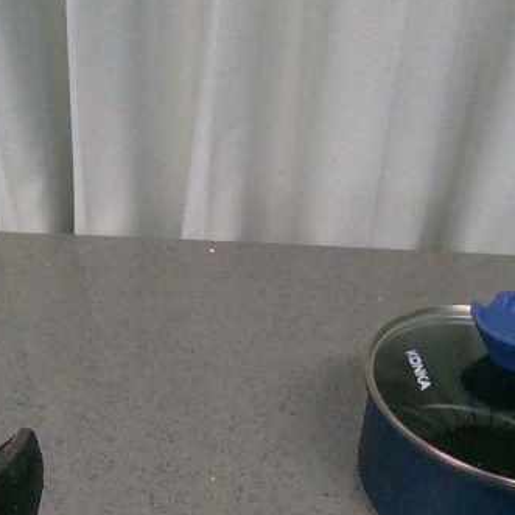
- Should a hand pushing the lid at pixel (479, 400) toward the gripper rest on its right side, camera's view?
[A] yes
[B] no
- A
- Mirror this picture across its horizontal midline: is the lid now right or left of centre?
[A] right
[B] left
- A
